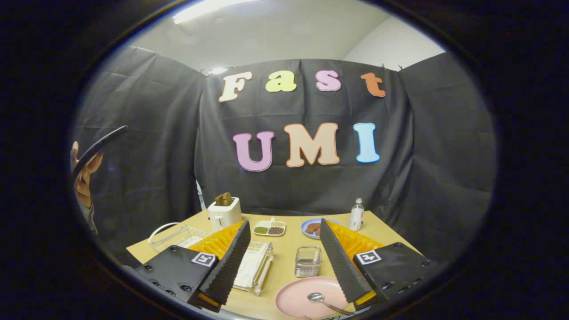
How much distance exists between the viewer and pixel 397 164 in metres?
0.84

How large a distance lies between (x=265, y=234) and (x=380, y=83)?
1508mm

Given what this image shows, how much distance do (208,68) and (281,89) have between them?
4.281ft

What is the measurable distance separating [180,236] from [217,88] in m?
1.33

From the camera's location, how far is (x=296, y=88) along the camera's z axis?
0.95 meters

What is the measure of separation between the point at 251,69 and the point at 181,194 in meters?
1.35

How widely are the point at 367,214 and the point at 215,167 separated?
115.3 cm

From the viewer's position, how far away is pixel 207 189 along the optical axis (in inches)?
41.80

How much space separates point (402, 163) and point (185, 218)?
68.32 inches

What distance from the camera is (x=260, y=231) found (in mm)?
658

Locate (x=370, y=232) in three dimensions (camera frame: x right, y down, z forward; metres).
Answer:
(0.410, 0.376, 0.555)

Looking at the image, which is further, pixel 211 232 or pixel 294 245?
pixel 211 232

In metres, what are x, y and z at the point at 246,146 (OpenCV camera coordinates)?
(-0.289, -0.160, 1.011)

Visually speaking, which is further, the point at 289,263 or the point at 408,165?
the point at 408,165

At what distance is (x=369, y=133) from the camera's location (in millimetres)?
887

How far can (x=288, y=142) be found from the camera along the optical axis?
97.1 cm

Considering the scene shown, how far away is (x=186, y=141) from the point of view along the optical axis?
98.4cm

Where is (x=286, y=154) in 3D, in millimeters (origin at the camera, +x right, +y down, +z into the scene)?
(-7, -88, 976)

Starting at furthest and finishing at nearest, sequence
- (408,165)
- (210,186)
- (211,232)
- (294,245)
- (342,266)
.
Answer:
(210,186) → (408,165) → (211,232) → (294,245) → (342,266)

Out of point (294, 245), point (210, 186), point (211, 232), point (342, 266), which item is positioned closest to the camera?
point (342, 266)

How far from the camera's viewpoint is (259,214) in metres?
1.03

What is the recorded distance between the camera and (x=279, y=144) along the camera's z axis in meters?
0.98

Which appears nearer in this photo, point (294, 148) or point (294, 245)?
point (294, 245)
